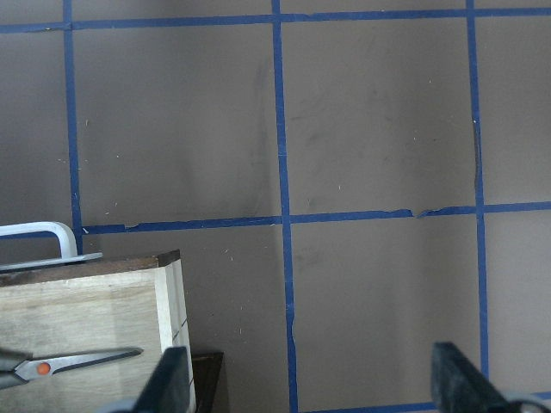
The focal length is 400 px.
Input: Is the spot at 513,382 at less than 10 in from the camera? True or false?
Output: False
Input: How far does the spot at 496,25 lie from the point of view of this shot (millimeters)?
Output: Around 480 mm.
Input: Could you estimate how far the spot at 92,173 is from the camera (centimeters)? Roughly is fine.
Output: Depth: 46 cm.
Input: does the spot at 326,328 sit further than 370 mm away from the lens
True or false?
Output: True
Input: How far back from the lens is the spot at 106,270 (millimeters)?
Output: Its depth is about 291 mm.
